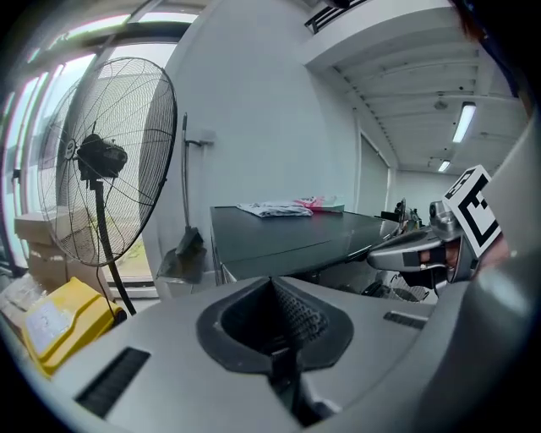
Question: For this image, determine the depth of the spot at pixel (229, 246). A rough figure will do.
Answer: 0.15 metres.

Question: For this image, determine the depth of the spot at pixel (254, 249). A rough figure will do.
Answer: 0.15 metres.

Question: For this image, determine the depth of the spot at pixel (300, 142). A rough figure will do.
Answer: 1.06 metres.

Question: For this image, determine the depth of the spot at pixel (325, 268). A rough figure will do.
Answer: 0.13 metres.

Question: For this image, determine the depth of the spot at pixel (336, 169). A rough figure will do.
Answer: 1.44 metres.

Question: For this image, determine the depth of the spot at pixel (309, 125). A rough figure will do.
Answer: 1.10 metres.

